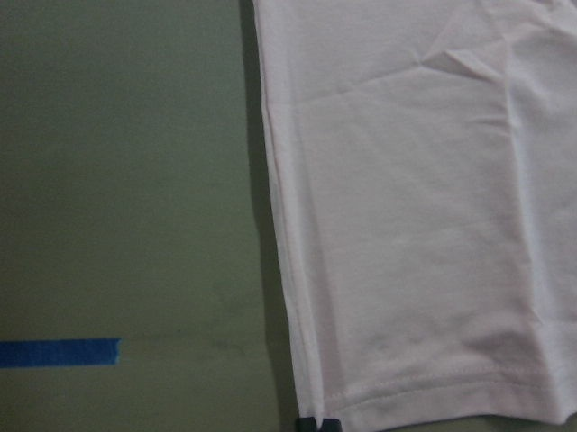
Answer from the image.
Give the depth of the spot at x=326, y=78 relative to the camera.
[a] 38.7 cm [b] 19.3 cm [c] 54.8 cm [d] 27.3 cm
[b]
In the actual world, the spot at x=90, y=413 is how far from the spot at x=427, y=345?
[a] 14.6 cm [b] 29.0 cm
[a]
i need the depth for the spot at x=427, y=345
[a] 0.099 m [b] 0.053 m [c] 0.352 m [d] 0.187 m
[d]
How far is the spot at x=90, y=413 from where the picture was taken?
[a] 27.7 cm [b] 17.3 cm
[b]
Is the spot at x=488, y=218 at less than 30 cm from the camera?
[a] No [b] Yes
[b]
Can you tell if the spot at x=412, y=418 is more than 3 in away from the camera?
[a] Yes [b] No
[a]
